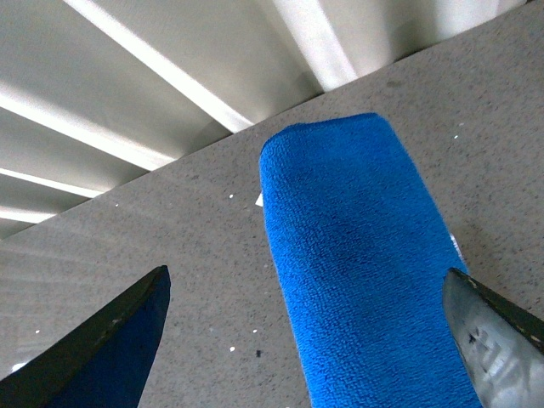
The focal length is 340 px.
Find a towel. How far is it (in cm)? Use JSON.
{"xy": [357, 264], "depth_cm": 19.1}
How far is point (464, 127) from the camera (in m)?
0.332
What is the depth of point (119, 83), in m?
0.390
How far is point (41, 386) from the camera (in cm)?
5.8
